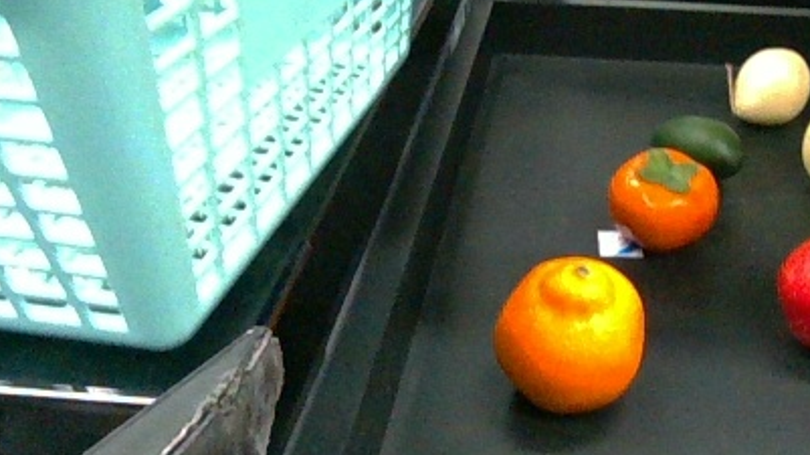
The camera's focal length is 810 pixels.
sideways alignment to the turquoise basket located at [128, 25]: left: 12.7 centimeters
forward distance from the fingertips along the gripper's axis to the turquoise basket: 15.4 centimeters
